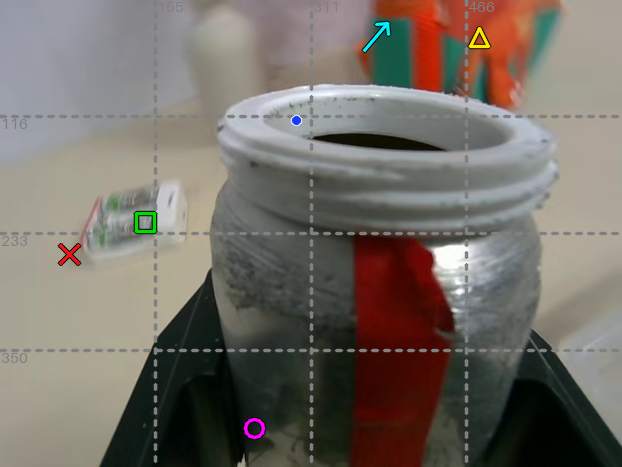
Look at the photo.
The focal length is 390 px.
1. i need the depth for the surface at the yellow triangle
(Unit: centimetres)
Depth: 29.1 cm.
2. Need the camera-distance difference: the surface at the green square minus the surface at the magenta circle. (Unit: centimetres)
Depth difference is 24.7 cm.
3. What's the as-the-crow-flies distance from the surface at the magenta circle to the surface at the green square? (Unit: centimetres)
I get 27.9 cm.
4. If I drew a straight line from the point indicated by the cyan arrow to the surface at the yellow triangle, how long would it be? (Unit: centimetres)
About 7.6 cm, straight-line.
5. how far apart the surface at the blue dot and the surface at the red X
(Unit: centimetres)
About 33.0 cm, straight-line.
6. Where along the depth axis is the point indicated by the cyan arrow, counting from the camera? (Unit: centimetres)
About 27.7 cm.
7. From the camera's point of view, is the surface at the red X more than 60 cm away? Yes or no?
no
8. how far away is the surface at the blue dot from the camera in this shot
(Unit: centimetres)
6.4 cm or so.
